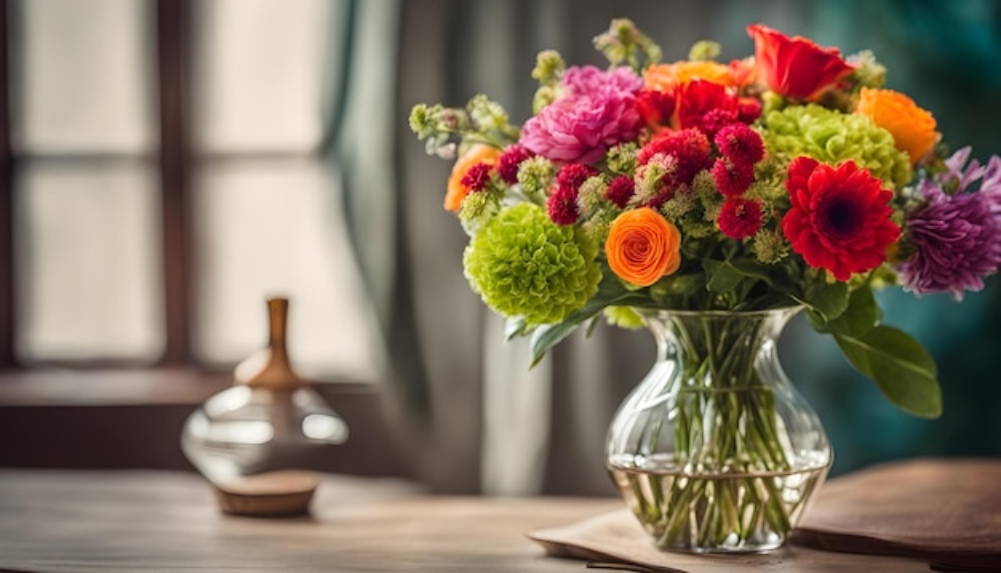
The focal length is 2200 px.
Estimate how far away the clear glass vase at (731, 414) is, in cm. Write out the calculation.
Endpoints: (718, 311), (718, 553)
Physical size ≈ 18.5 cm
Size in the image = 553 - 311 = 242 px
Depth = focal length · physical size / size in the image = 2200 · 18.5 / 242 = 168.2 cm
